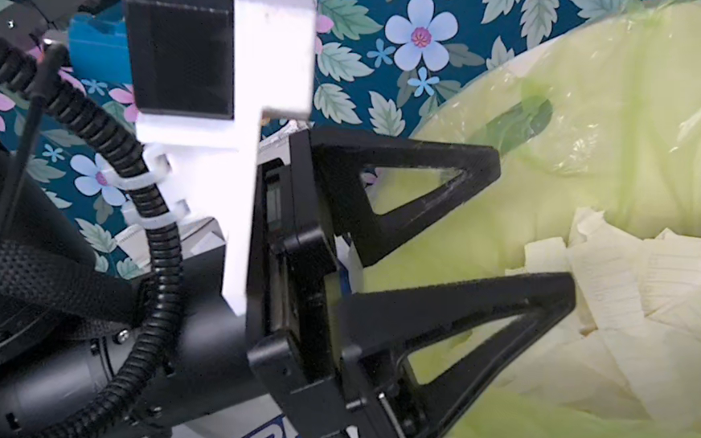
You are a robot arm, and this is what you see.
Work out how far the spot at pixel (652, 9) is from the camera's viewpoint. A rough figure will do.

Approximately 28 centimeters.

Please tell me the depth of the spot at pixel (570, 169) as seen from the camera. A rough figure will do.

Estimated at 33 centimeters.

Depth check: which is nearer the camera, the spot at pixel (680, 375) or the spot at pixel (79, 414)?

The nearer one is the spot at pixel (79, 414).

Camera distance of the spot at pixel (688, 187)? A rough figure will do.

That's 32 centimeters.

which is deeper the spot at pixel (162, 382) or the spot at pixel (382, 118)

The spot at pixel (382, 118) sits farther back.

